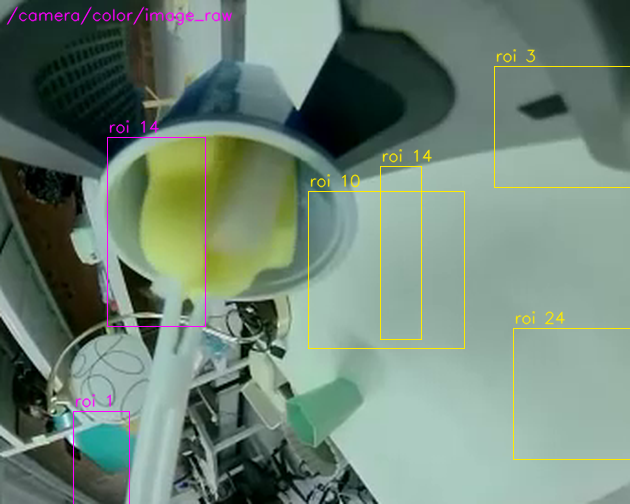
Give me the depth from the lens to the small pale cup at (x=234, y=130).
5.7 cm
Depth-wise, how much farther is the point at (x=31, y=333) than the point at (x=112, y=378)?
41.7 cm
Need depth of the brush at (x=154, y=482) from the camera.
3.8 cm
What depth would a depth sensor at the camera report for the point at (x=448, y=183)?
24.3 cm
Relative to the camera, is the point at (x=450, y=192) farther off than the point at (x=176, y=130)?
Yes
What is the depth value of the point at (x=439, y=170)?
24.7 cm
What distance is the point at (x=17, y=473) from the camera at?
105.0 cm
